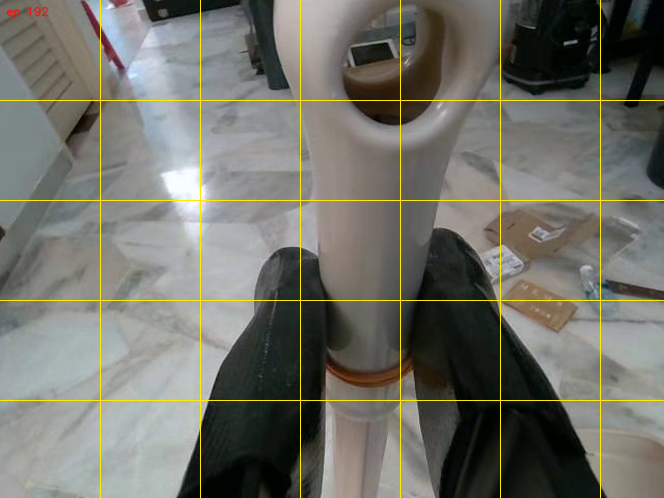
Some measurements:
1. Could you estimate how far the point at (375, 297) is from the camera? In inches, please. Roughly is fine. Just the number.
3
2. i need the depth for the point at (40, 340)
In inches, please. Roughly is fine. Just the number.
43
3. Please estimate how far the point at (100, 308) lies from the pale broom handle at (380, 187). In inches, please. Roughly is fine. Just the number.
50
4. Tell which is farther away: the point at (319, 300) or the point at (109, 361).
point at (109, 361)
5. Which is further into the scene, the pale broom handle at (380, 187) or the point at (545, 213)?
point at (545, 213)
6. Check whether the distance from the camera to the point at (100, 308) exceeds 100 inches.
No.
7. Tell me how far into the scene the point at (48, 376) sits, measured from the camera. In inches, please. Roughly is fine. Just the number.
39
